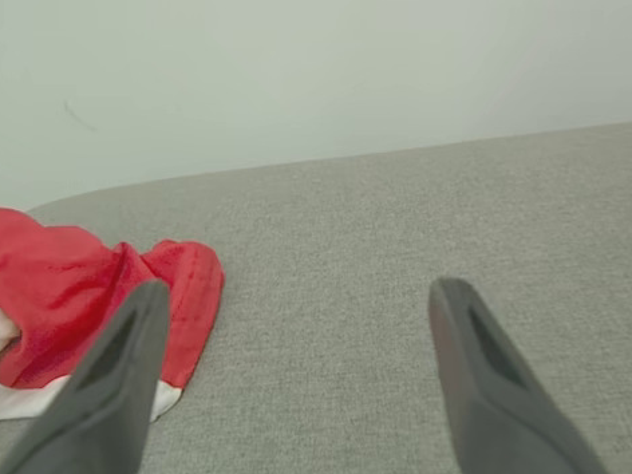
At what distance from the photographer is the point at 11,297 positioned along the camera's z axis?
29.4 cm

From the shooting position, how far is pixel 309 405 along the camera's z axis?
257mm

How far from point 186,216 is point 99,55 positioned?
28.3cm

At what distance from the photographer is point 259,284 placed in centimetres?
33.5

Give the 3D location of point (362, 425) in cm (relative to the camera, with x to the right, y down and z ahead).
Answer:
(1.8, 7.2, 24.3)

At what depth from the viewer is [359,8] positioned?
0.604m

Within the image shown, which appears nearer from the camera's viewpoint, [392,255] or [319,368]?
[319,368]

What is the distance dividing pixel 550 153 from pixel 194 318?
0.834 feet

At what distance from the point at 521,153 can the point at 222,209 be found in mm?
197

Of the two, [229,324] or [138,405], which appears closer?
[138,405]

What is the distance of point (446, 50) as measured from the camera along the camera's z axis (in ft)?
2.024

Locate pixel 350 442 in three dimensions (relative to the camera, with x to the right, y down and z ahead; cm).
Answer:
(1.4, 7.7, 23.8)

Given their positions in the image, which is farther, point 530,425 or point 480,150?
point 480,150

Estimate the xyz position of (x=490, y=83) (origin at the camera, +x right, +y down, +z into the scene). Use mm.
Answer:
(165, -142, 629)

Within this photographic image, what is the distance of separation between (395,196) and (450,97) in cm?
26.9

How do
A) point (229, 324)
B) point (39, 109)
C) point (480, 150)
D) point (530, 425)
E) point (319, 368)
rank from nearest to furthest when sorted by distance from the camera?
1. point (530, 425)
2. point (319, 368)
3. point (229, 324)
4. point (480, 150)
5. point (39, 109)

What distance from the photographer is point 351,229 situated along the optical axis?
372 mm

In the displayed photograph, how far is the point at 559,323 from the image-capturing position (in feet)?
0.892

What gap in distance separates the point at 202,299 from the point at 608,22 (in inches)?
18.80

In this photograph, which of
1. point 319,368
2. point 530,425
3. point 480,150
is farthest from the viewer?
point 480,150

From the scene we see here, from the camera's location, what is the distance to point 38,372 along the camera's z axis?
299 mm

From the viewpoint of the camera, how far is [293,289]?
12.81 inches

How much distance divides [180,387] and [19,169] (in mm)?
509
